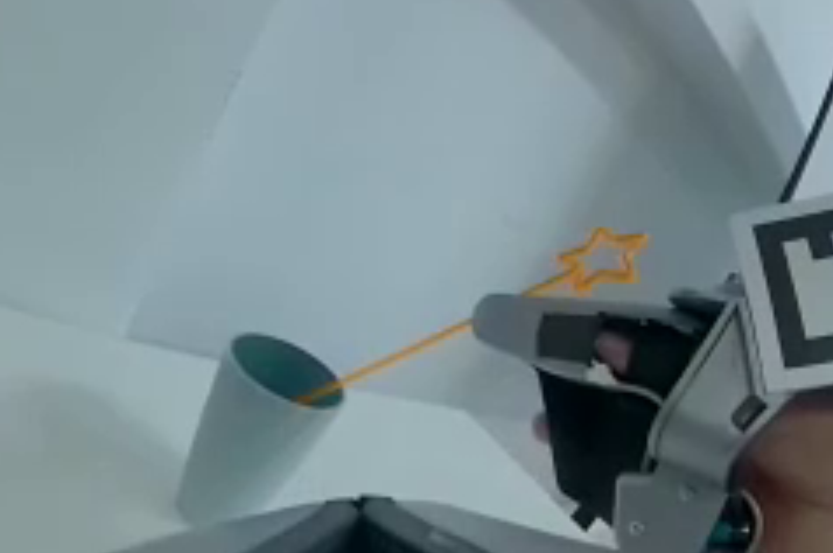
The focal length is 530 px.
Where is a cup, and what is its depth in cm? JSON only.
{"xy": [260, 428], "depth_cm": 28.4}
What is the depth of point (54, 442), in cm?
30.9
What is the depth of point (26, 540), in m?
0.233
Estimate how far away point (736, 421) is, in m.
0.136
